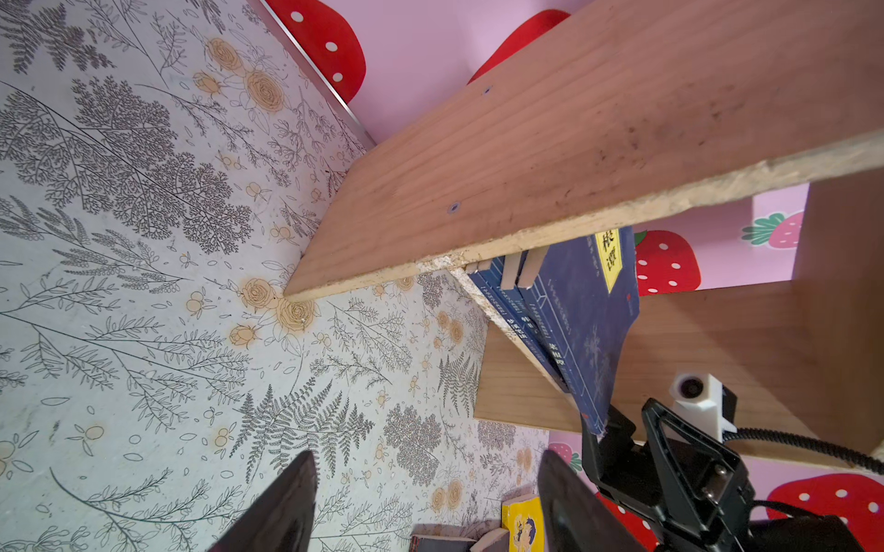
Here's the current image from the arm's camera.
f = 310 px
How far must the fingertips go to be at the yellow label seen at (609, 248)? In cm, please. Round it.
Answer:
25 cm.
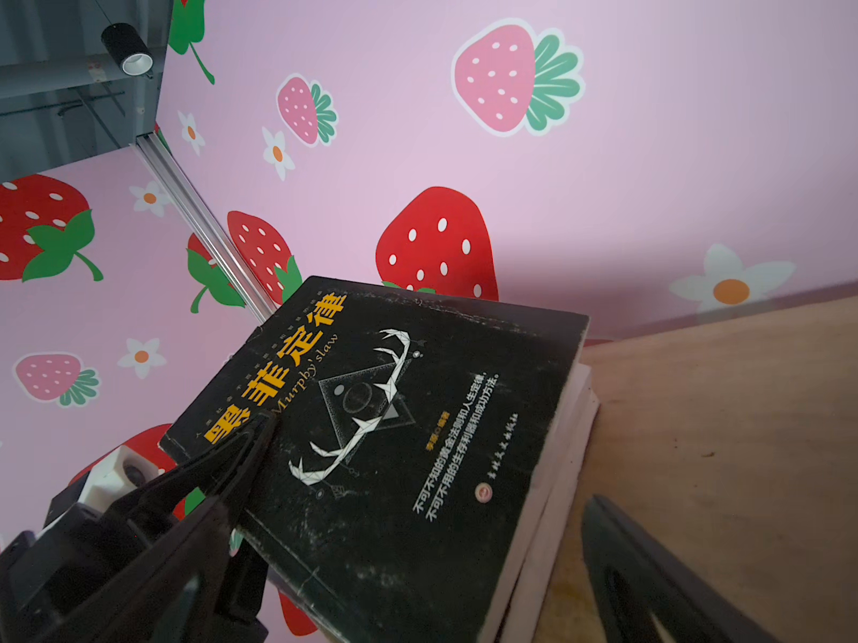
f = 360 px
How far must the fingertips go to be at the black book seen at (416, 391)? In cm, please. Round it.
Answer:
7 cm.
